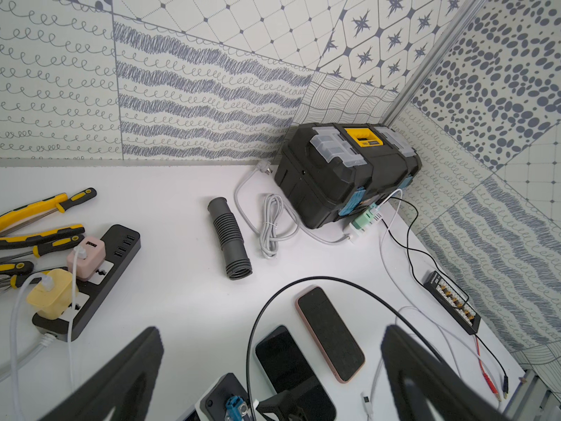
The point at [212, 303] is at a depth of 408 millimetres.
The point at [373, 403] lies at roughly 415 millimetres from the camera.
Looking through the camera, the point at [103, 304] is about 345 millimetres away.
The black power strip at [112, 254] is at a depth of 362 millimetres.
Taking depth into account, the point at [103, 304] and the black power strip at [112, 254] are 69 millimetres apart.
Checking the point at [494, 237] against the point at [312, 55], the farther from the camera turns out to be the point at [494, 237].
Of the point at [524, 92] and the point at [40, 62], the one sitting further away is the point at [524, 92].
